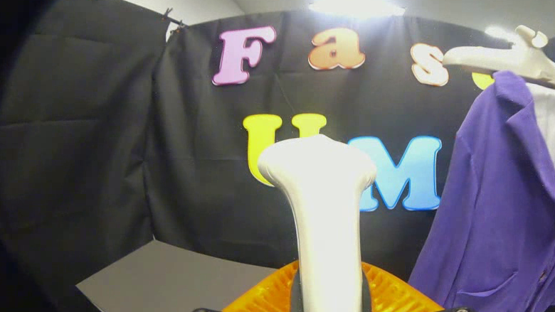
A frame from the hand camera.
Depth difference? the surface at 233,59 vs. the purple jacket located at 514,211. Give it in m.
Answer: Estimated 0.706 m.
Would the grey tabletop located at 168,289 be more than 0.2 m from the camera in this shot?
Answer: Yes.
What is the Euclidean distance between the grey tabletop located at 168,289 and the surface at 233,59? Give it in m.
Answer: My estimate is 0.923 m.
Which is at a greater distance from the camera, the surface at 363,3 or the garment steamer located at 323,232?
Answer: I'd go with the surface at 363,3.
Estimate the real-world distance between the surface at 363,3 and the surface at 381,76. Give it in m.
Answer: Straight line: 2.071 m.
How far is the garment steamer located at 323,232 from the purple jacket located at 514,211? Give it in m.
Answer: 0.311 m
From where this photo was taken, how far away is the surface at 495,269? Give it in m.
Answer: The depth is 0.191 m.
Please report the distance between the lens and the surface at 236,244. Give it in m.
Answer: Depth: 0.860 m.
